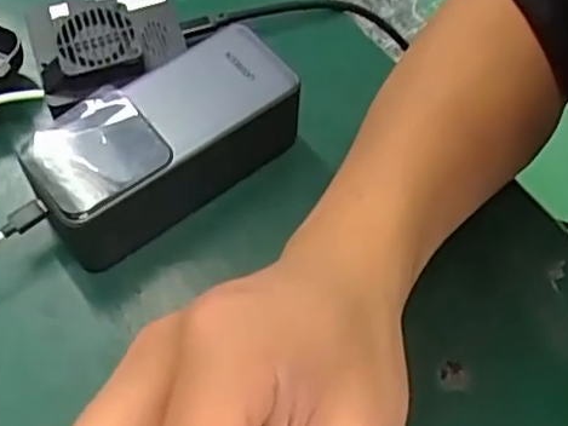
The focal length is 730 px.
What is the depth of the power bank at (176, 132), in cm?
35.6
